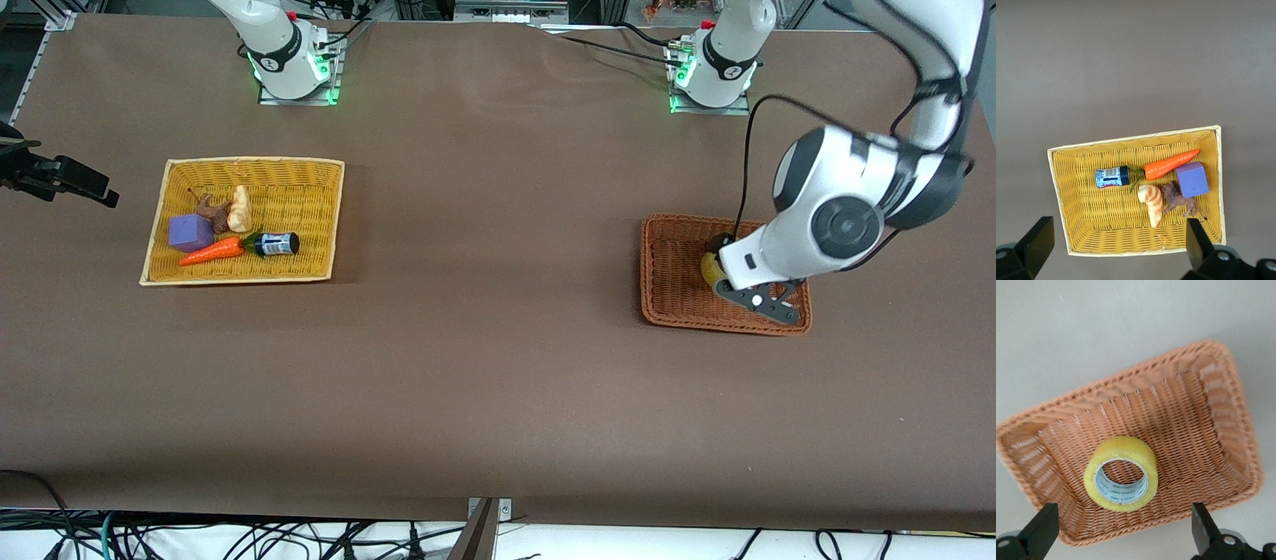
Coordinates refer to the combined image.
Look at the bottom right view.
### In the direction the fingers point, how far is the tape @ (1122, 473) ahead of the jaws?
22.5 cm

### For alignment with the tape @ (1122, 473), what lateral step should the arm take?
2.1 cm left

